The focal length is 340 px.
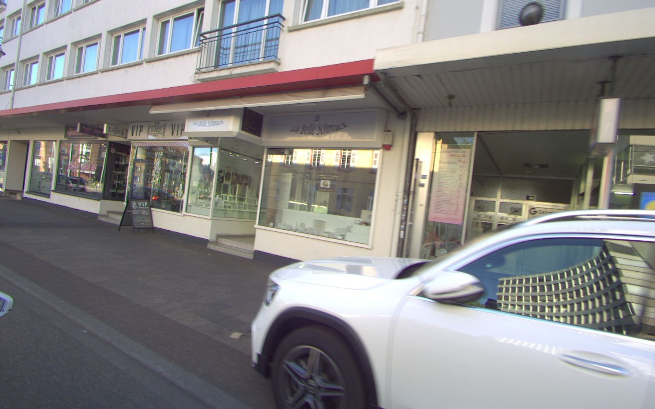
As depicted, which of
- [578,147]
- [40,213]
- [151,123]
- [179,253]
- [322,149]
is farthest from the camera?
[40,213]

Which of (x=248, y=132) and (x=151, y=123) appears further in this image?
(x=151, y=123)

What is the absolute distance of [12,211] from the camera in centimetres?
1208

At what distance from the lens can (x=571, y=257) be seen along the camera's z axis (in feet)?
5.57

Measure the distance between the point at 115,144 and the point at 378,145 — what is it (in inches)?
417

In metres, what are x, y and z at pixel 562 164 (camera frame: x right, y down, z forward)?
(4.98, -1.01, 7.19)

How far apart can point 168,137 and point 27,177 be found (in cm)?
1105

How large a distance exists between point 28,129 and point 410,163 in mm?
18857

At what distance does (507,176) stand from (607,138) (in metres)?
6.04

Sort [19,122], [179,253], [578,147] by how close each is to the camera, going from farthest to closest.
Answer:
[19,122] → [179,253] → [578,147]

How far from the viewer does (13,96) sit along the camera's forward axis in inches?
683

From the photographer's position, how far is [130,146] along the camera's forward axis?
41.8 ft

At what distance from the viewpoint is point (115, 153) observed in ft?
44.5

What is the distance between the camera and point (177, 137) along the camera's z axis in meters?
9.71

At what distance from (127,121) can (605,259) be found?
41.2 ft

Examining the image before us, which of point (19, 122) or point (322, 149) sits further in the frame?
point (19, 122)

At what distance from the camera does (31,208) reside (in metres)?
13.7

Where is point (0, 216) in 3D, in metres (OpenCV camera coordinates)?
(-10.35, 0.08, 10.60)

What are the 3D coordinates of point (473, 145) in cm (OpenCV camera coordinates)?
(280, -128, 651)

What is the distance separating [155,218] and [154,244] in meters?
1.88

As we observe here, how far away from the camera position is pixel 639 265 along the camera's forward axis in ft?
5.55

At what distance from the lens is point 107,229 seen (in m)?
10.2
